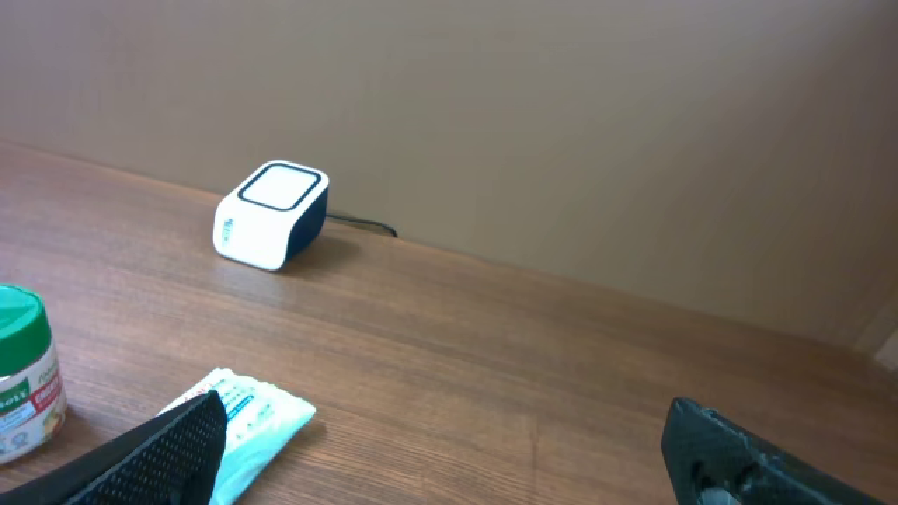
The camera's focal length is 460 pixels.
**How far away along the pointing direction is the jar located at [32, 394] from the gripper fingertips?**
Around 11.6 cm.

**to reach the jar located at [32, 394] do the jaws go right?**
No.

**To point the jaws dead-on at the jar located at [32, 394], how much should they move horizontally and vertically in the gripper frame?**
Left 22.3 cm; down 10.1 cm.

